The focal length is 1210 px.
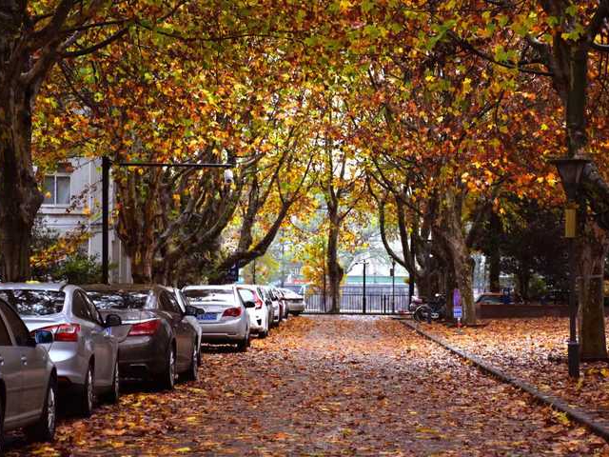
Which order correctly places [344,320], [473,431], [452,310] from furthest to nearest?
[344,320] → [452,310] → [473,431]

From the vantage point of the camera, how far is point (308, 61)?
2406 cm

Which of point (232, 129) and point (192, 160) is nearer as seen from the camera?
point (232, 129)

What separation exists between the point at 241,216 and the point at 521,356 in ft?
148

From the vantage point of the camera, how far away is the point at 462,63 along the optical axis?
25.7 m

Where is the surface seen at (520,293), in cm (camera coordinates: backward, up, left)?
(-6030, -324, -1072)

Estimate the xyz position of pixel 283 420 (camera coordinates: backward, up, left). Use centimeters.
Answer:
(-1435, -227, 25)

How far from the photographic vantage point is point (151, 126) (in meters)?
28.6

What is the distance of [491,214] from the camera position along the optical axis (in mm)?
57538

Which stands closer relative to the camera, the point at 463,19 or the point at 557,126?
the point at 463,19

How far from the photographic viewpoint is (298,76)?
31.9 meters

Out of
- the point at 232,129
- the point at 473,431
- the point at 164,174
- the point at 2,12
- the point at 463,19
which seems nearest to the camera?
the point at 473,431

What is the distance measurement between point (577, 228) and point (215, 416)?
7169 mm

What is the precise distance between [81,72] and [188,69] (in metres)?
2.93

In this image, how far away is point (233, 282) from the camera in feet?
206

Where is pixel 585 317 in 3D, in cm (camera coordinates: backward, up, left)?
(-2214, -163, -514)

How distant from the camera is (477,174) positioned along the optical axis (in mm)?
36387

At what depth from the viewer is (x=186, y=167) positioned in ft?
114

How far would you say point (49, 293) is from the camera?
46.9ft

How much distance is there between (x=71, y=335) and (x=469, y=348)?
16.5 meters

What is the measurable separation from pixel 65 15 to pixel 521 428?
8.72 metres

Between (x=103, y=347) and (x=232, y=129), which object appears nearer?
(x=103, y=347)

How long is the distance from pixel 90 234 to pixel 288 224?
23169 mm
